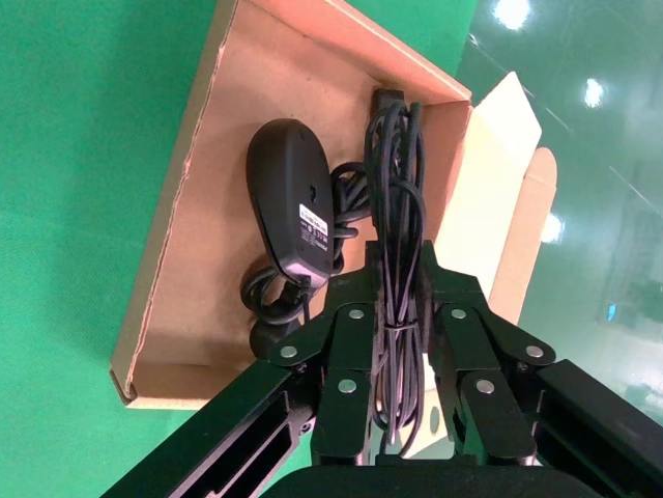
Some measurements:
Distance from camera to point [622, 183] minus distance to point [79, 93]: what is it? -> around 0.336 m
Distance from camera to point [242, 236] minus distance to point [65, 68]: what is it? -> around 0.060 m
Distance from camera to point [381, 211] minus distance to point [293, 412]: what is it? -> around 0.043 m
Distance from camera to point [445, 148] minus distance to the black mouse at [290, 191]: what is it? -> around 0.072 m
Point [242, 236] from the black mouse at [290, 191], distance? -> around 0.058 m
